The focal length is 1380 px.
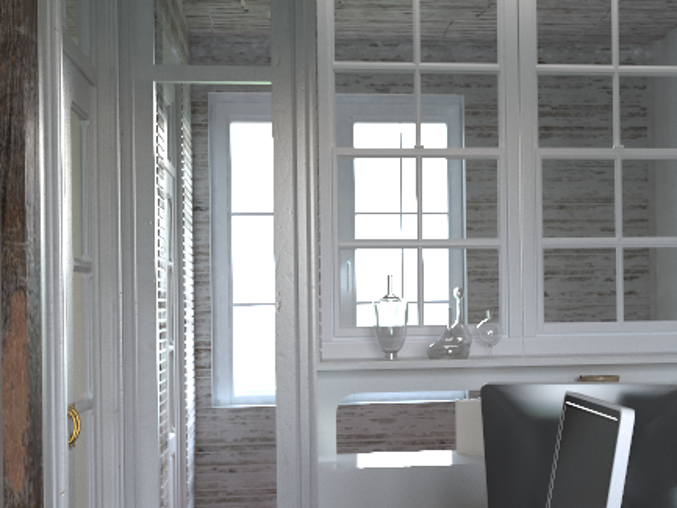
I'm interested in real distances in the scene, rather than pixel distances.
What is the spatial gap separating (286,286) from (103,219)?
0.62 meters

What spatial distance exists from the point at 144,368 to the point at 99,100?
2.83 ft

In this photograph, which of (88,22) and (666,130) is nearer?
(88,22)

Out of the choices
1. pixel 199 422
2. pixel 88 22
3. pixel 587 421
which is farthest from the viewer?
pixel 199 422

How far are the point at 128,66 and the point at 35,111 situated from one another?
4.93 ft

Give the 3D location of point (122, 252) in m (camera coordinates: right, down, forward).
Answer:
(-0.69, 0.00, 4.57)

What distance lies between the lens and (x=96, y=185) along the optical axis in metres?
4.41

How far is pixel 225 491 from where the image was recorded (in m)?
8.32

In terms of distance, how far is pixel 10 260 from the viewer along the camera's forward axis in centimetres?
298

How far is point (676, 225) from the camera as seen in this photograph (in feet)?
16.5

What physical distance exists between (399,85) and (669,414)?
234 cm

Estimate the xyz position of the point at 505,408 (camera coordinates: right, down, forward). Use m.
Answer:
(0.37, 0.35, 3.07)

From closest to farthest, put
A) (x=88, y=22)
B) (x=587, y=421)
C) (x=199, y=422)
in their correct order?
(x=587, y=421) → (x=88, y=22) → (x=199, y=422)

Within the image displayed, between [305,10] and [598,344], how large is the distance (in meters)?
1.58

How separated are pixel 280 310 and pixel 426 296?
63 centimetres

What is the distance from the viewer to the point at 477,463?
4618 millimetres

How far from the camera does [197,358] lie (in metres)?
8.33

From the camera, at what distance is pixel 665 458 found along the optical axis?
294cm

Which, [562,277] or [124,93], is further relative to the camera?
[562,277]

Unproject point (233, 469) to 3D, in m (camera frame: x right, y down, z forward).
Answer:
(-0.61, 1.28, 8.32)

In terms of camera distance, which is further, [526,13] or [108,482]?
[526,13]

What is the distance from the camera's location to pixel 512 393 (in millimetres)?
3064

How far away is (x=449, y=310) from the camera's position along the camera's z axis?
471 centimetres
